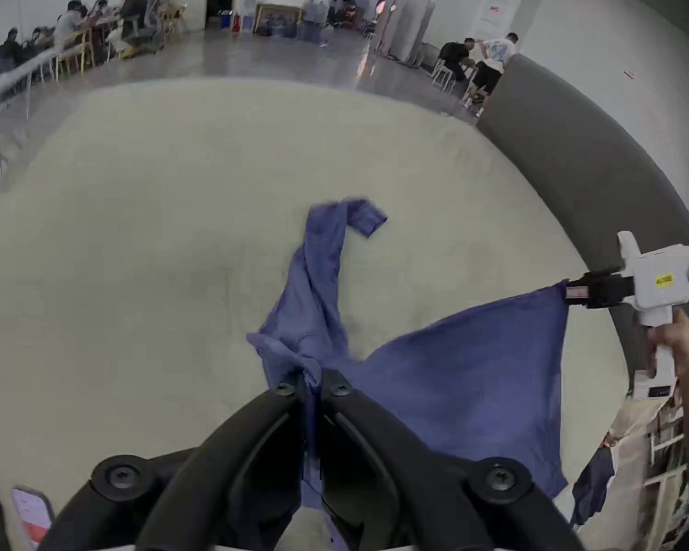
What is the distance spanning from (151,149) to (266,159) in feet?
0.901

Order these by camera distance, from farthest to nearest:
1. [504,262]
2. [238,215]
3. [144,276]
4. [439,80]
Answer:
[439,80], [504,262], [238,215], [144,276]

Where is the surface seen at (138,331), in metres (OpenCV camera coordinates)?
(-0.259, 0.079, 0.260)

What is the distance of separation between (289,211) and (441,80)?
229.27 inches

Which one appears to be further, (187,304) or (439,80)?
(439,80)

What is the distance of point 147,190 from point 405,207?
0.526 metres

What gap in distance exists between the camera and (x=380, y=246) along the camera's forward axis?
460 millimetres

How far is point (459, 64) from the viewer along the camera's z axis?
11.645ft

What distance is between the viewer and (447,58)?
3491 millimetres

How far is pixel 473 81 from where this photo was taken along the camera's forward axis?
12.189ft

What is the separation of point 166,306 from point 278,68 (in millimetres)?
3192

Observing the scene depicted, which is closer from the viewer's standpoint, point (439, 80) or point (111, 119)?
point (111, 119)

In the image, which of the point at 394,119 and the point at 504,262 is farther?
the point at 394,119

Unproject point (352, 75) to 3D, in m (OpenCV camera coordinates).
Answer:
(0.200, -2.638, 2.814)

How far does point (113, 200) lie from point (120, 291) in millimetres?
204

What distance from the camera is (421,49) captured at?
177.98 inches

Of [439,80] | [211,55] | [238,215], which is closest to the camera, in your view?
[238,215]

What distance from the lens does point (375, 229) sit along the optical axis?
477 mm

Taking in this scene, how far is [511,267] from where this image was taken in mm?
563

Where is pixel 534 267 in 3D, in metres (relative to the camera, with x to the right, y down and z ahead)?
(0.524, -0.013, 0.605)

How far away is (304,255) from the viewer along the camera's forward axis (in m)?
0.379

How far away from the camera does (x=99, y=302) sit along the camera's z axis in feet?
0.828

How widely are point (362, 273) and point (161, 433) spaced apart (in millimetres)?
361
